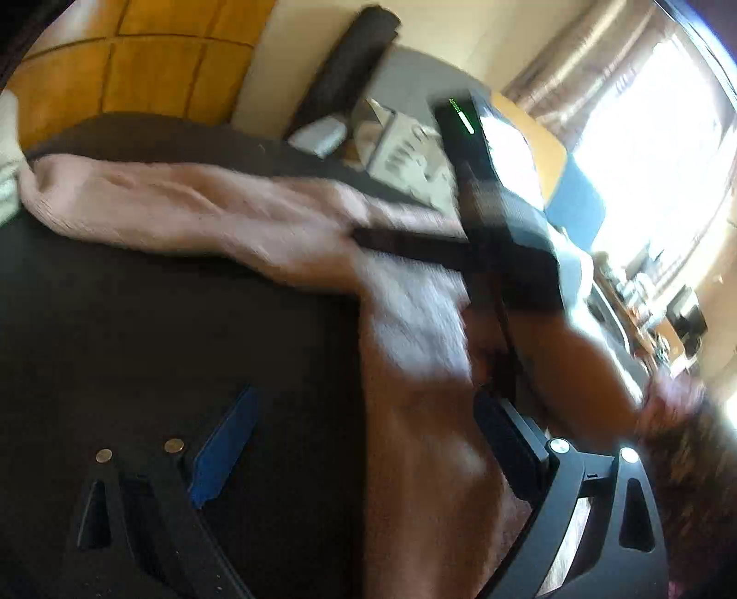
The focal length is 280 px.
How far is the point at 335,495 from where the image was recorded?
0.112 metres

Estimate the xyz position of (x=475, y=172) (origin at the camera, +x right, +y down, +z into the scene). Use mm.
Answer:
(52, -64, 115)

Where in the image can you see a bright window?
(645, 138)

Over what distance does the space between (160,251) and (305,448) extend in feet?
0.528

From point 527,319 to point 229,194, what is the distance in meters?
0.242

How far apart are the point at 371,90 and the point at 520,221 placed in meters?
0.872

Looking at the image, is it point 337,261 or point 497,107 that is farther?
point 497,107

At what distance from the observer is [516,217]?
0.334 feet

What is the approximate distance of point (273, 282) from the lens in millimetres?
186

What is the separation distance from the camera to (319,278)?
0.190 m

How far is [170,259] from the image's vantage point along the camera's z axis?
16.0 centimetres

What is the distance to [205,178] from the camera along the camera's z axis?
215 mm

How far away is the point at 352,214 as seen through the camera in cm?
25.5

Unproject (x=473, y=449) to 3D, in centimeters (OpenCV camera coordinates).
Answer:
(5.9, 7.6, 13.0)

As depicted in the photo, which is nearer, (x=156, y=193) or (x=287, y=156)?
(x=156, y=193)

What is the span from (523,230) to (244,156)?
0.329 metres

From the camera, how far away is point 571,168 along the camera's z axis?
0.776m

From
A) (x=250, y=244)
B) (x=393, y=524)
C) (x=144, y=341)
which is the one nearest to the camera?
(x=393, y=524)
